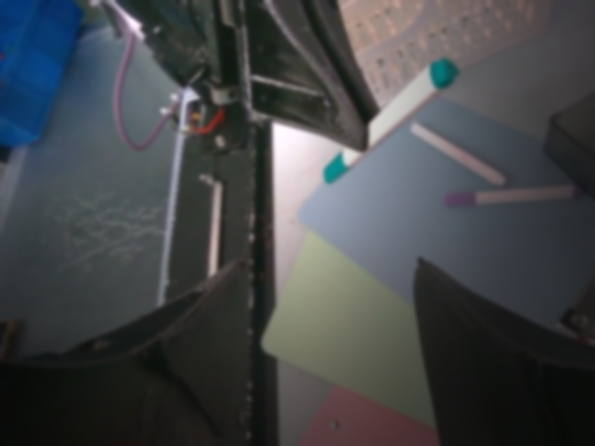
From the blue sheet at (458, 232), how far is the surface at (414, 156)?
They're about 10.6 cm apart.
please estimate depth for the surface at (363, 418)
It's about 35.0 cm away.
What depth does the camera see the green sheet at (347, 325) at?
Roughly 39.0 cm from the viewpoint.
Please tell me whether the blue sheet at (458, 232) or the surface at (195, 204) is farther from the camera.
The surface at (195, 204).
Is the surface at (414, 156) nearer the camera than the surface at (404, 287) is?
no
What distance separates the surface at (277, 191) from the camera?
The camera is 49.9 cm from the surface at (277, 191).
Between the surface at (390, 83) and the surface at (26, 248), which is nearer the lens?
the surface at (390, 83)
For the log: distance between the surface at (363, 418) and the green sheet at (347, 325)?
Somewhere around 8.4 cm.
